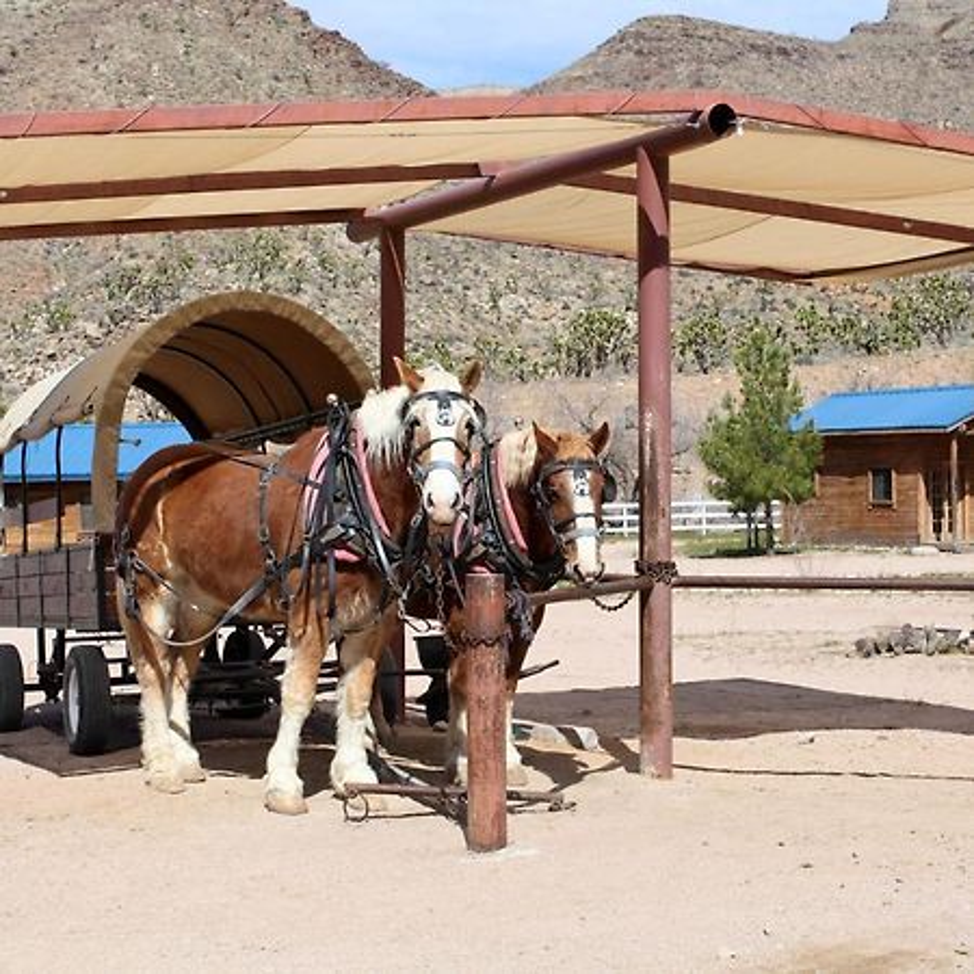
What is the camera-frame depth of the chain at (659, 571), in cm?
978.1
